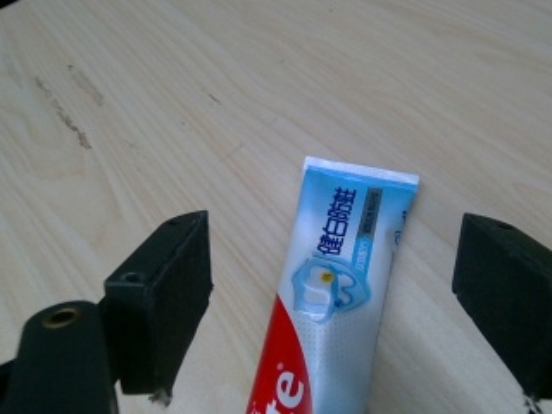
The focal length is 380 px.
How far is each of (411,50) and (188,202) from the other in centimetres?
17.4

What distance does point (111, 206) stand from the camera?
21.6 centimetres

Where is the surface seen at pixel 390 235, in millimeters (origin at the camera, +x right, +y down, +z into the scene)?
(52, 13, 168)

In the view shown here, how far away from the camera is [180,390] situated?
0.539 feet

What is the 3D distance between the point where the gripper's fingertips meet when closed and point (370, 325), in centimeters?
5.7

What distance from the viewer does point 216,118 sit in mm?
237

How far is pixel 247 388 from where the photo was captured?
0.161 m

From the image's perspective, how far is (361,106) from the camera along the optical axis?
226 millimetres

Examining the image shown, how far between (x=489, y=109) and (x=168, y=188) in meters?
0.192

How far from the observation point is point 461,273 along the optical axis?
95 mm

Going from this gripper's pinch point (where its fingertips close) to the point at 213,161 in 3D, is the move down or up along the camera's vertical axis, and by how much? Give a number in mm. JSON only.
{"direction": "up", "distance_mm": 33}

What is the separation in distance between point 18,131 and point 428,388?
284 millimetres

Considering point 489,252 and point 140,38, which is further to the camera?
point 140,38

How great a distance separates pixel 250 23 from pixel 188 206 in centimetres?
15.5

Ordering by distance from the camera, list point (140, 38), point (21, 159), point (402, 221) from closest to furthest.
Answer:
point (402, 221), point (21, 159), point (140, 38)

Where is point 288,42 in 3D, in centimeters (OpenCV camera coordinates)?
(0.9, -11.6, 26.2)

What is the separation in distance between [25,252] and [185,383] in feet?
0.388

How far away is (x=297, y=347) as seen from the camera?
0.138 metres

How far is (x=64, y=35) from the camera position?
30.0 cm

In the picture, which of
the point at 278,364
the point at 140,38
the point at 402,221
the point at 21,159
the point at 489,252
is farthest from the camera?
the point at 140,38

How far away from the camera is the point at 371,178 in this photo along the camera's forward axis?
19.0cm

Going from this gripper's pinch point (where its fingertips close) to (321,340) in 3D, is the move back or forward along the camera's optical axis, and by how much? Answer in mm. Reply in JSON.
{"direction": "forward", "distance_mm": 27}

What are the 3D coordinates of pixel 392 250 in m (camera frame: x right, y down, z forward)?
(0.053, 0.020, 0.167)

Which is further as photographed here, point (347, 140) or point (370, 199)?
point (347, 140)

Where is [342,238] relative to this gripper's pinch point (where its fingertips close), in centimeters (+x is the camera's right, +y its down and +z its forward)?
(1.5, 0.8, 5.4)

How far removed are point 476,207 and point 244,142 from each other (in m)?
0.133

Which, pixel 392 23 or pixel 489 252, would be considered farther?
pixel 392 23
